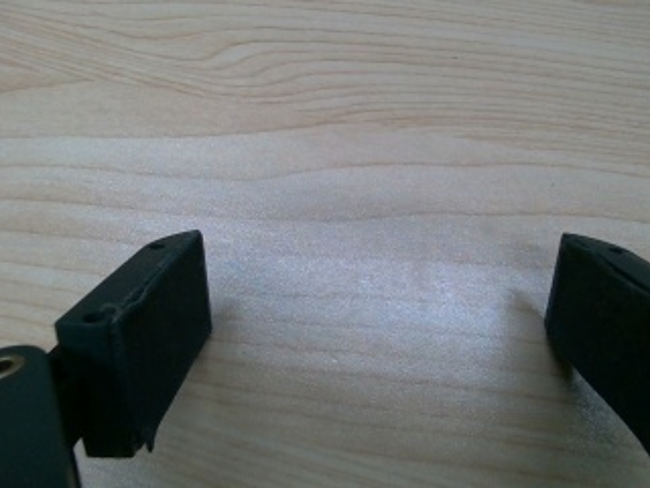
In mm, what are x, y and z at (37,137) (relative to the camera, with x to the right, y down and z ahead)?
(-83, -31, 131)

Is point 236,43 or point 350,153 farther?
point 236,43

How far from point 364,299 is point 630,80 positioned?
0.11 m

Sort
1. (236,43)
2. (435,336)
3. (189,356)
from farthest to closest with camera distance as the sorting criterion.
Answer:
(236,43) → (435,336) → (189,356)

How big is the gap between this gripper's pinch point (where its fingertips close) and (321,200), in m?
0.02

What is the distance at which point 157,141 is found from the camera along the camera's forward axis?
12.9cm

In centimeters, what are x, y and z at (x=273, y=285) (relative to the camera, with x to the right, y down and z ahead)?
(-1.2, 1.0, 10.7)

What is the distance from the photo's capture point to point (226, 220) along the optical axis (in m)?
0.12

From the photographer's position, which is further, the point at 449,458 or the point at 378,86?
the point at 378,86

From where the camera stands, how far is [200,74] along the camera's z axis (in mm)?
140

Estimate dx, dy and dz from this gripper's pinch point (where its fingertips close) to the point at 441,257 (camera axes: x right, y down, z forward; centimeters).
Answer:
(1.6, -0.3, -0.3)

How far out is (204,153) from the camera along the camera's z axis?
0.13m

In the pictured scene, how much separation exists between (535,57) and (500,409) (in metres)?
0.11

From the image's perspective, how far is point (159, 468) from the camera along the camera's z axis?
3.54 inches

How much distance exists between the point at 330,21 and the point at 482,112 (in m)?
0.06

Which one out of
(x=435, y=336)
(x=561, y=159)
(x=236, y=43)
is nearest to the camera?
(x=435, y=336)

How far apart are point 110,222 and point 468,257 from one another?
0.302 feet

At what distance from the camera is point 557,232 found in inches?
4.39

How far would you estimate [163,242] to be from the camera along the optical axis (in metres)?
0.08

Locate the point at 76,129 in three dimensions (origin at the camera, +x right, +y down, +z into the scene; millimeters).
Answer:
(-73, -34, 132)

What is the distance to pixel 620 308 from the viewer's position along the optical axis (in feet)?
0.23

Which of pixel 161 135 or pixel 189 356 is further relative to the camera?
pixel 161 135

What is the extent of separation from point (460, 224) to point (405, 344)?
35mm

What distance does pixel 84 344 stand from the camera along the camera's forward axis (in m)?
0.06

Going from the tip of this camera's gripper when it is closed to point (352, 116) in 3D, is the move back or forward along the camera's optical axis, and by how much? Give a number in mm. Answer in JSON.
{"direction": "forward", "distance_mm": 19}

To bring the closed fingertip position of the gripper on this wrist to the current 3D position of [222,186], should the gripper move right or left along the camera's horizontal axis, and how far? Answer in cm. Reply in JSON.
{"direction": "left", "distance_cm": 4.1}

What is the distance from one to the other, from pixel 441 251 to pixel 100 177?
9.4 cm
